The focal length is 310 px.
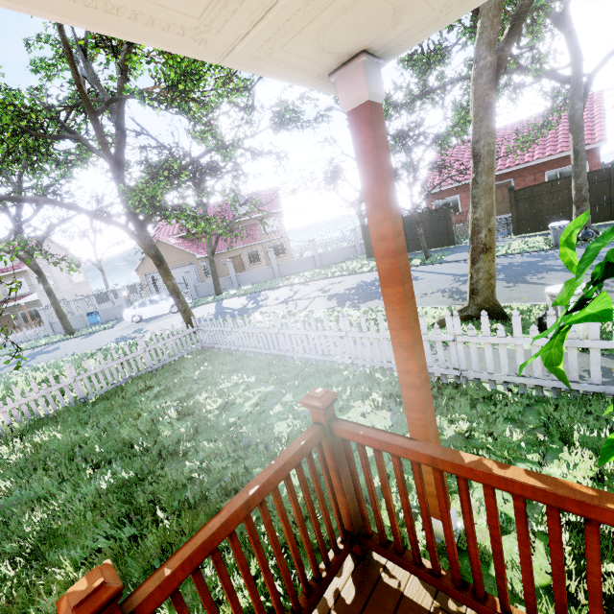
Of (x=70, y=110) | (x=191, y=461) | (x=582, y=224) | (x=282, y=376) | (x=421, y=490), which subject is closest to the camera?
(x=421, y=490)

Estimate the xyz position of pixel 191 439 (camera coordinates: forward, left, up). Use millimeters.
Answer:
(4965, 1870, -2149)

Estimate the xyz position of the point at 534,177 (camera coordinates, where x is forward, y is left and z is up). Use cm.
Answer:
(1953, -1450, 827)

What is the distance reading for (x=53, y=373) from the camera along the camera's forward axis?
1180cm

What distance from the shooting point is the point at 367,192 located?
199cm

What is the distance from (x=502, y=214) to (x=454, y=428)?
22534mm

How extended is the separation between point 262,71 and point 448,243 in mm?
19590

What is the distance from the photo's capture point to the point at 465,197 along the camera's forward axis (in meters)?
22.4

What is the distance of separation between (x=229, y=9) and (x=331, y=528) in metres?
2.46

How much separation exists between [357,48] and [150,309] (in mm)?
22726

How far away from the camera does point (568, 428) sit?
3320 mm

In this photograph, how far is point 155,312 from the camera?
2144cm

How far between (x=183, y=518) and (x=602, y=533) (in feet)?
12.2

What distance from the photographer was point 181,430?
493 cm

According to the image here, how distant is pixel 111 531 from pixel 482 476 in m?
4.19

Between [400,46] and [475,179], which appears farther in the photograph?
[475,179]

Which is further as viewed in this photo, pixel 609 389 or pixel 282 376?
pixel 282 376

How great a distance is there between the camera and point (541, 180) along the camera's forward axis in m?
19.4

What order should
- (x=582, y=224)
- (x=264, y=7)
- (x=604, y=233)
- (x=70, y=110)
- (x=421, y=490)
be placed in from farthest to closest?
(x=70, y=110) > (x=582, y=224) > (x=604, y=233) > (x=421, y=490) > (x=264, y=7)

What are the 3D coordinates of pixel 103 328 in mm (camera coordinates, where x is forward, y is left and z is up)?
(22984, 15263, -1616)

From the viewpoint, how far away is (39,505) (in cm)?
426

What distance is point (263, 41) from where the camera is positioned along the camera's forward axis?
1.41 meters

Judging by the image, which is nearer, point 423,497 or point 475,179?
point 423,497
